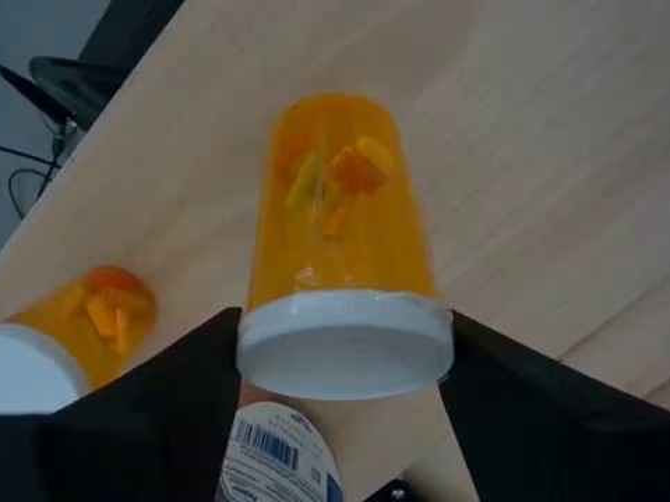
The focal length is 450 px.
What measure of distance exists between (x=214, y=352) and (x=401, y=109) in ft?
0.374

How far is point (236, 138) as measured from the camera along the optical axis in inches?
6.40

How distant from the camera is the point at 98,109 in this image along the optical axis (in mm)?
267

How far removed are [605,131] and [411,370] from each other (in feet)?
0.404

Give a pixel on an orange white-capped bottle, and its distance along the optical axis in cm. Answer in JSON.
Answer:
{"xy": [335, 251], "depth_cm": 8.7}

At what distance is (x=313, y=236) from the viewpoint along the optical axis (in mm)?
90

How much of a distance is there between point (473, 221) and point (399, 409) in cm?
8.7

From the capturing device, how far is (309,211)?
9.5 centimetres

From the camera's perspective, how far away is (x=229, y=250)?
0.176 metres

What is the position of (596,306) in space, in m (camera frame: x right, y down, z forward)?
(0.101, 0.022, 0.182)

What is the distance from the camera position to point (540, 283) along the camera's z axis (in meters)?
0.180

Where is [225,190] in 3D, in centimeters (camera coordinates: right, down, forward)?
(-4.2, -2.3, 16.9)

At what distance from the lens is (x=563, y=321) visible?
18.5cm

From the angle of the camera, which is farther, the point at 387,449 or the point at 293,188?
the point at 387,449

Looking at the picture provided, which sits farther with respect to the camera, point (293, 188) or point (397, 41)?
point (397, 41)

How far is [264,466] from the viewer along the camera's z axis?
0.489ft

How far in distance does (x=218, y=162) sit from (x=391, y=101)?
0.066 meters

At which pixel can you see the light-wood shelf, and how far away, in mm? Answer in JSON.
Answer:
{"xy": [552, 168], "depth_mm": 166}

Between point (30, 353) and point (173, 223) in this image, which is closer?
point (30, 353)
